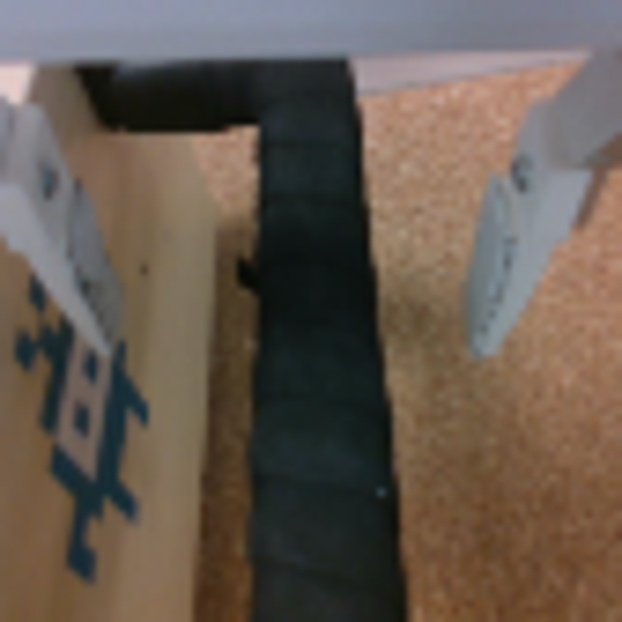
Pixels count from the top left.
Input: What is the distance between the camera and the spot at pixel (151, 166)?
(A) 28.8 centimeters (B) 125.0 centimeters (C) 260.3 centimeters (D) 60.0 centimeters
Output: A
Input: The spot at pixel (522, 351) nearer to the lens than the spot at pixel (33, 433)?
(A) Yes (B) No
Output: B
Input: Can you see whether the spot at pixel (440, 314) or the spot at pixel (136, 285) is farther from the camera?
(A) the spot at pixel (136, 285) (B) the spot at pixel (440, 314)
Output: B
